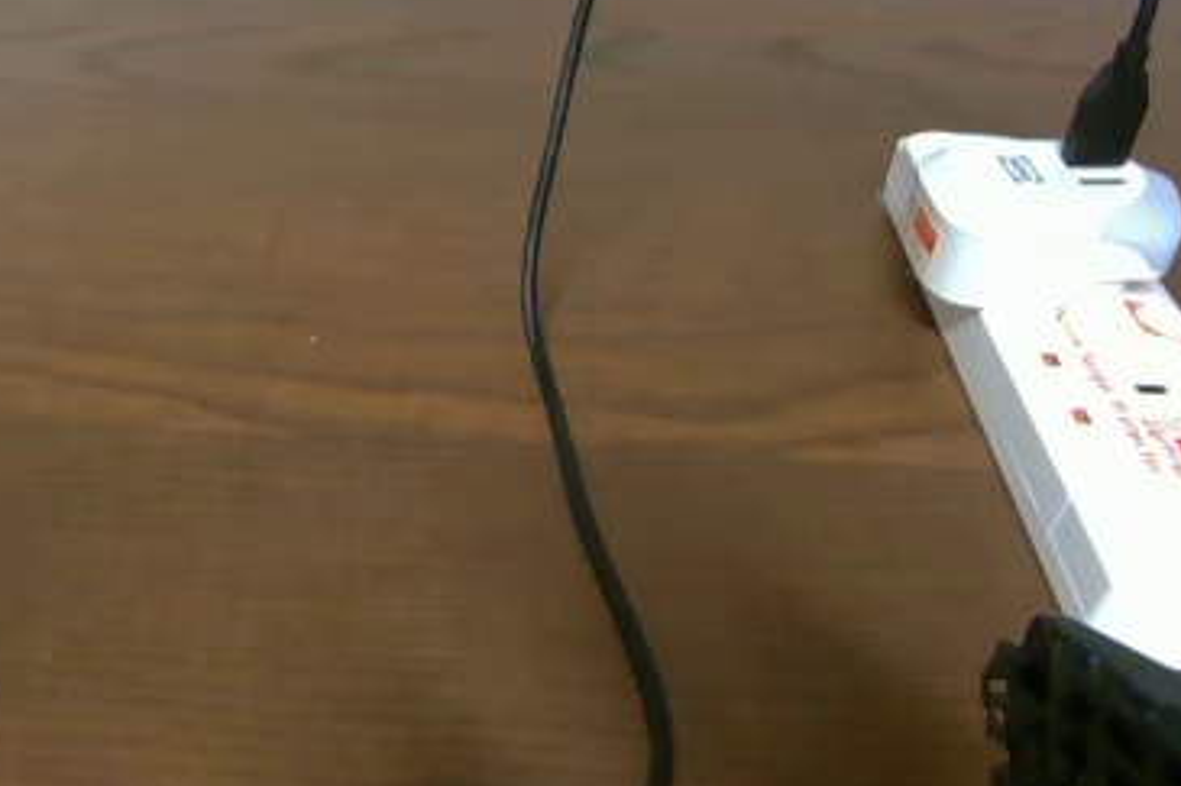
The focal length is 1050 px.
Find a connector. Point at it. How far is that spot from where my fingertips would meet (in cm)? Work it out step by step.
Where the fingertips would meet: pixel (453, 729), depth ≈ 9.5 cm
Connector: pixel (1101, 134), depth ≈ 29.4 cm
Forward = object depth - fingertip depth = 29.4 - 9.5 = 19.9 cm
Right of the fingertips ≈ 18.2 cm
Down from the fingertips ≈ -9.4 cm
Total distance = sqrt(forward^2 + right^2 + down^2) = sqrt(19.9^2 + 18.2^2 + (-9.4)^2) = 28.6 cm
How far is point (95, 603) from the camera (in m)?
0.263
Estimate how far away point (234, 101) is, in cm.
46.9
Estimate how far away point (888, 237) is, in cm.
37.2
